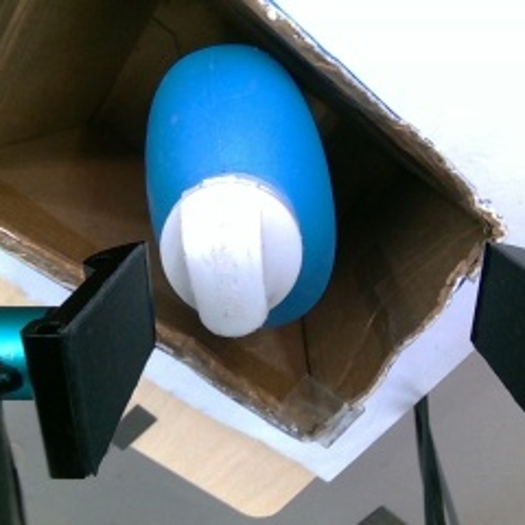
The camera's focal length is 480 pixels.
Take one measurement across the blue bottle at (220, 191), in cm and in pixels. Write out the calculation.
True span ≈ 4.9 cm
Endpoints: (151, 208), (326, 167)
Span in the image = √((326 − 151)² + (208 − 167)²) = 180 px
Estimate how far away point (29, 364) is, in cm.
6.9
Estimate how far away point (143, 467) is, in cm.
116.5
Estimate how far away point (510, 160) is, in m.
0.296
